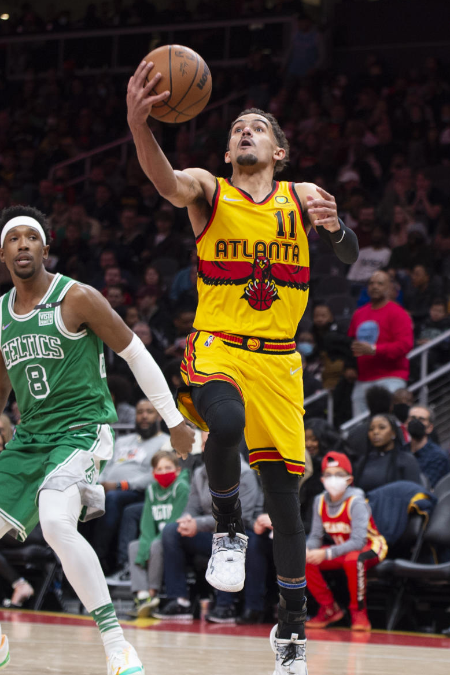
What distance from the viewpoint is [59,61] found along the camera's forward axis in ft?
59.3

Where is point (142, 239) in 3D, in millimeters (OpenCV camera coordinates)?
(-976, -1164, 13477)

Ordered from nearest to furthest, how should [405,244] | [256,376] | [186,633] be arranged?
[256,376], [186,633], [405,244]

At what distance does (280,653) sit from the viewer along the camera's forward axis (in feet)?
14.6

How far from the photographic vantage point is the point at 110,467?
31.3 feet

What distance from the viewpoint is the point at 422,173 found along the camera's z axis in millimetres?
12649

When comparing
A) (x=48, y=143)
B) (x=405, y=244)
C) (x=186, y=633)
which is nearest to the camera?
(x=186, y=633)

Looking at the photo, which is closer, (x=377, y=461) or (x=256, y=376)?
(x=256, y=376)

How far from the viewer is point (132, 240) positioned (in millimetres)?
13467

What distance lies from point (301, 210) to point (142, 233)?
9018 millimetres

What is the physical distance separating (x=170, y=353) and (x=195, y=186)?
625 cm

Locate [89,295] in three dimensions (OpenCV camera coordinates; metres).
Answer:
(-0.60, -0.19, 5.01)

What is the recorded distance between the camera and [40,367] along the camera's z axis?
4995 mm

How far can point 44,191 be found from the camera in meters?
15.3

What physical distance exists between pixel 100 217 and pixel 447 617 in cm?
800

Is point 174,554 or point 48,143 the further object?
point 48,143

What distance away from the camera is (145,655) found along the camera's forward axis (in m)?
6.11

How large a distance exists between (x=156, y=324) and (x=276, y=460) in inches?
276

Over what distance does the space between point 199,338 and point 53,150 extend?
12399mm

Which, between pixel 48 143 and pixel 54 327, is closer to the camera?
pixel 54 327

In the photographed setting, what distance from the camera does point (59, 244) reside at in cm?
1395

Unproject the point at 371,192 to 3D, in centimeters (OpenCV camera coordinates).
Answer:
(167, -164, 1298)

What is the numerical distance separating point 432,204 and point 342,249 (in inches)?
320
